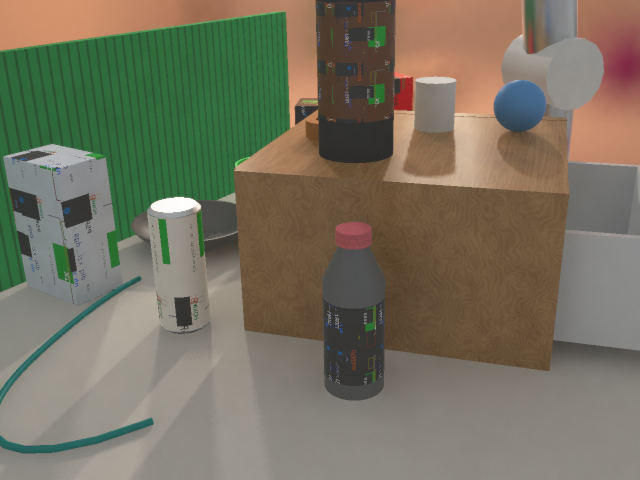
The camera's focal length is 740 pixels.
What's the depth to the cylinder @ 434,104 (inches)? 32.1
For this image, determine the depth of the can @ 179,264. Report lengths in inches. 28.8
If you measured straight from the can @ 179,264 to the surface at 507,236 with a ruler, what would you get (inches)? 12.5
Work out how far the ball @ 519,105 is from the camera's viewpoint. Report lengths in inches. 31.1
